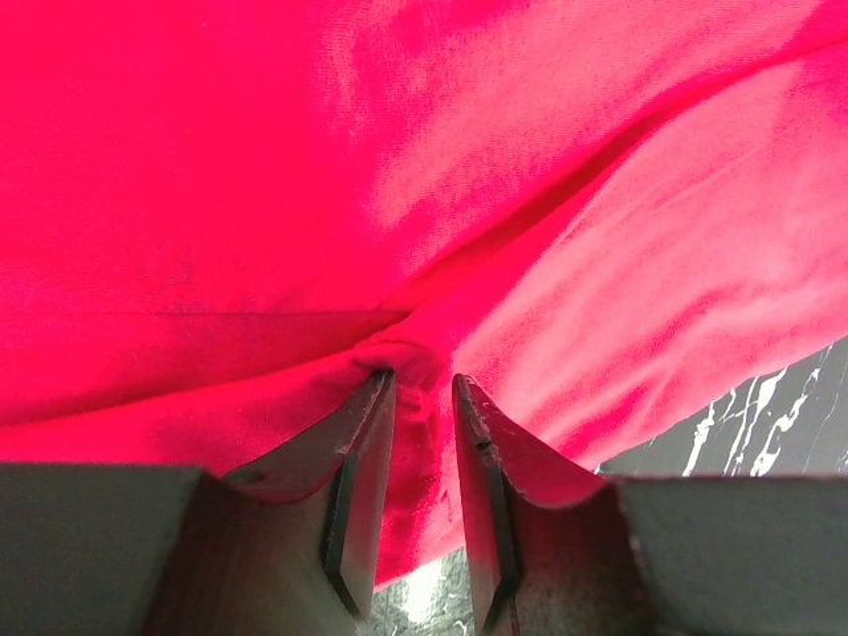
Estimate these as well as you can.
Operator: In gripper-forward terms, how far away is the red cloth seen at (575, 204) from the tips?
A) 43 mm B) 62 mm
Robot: A) 43 mm
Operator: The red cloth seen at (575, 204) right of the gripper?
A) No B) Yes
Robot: B) Yes
